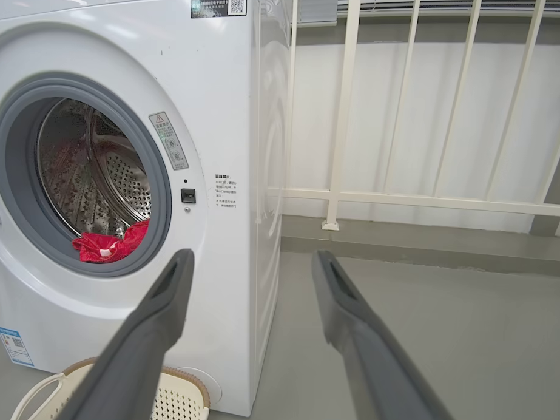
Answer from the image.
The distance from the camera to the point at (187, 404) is 508 millimetres.
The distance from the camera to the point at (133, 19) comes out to 354 millimetres.
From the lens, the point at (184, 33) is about 355 millimetres away.
